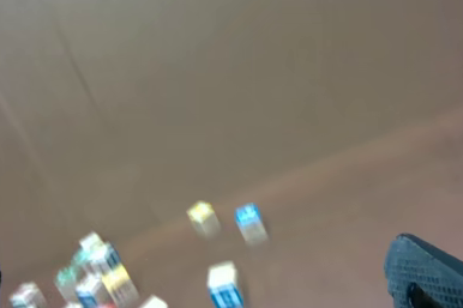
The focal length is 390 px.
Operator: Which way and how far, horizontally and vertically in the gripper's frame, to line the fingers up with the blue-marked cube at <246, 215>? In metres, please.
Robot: Move the gripper 0.055 metres to the right and 0.261 metres down.
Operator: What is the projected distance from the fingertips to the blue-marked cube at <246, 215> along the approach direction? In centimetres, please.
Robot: Around 32.8 centimetres to go.
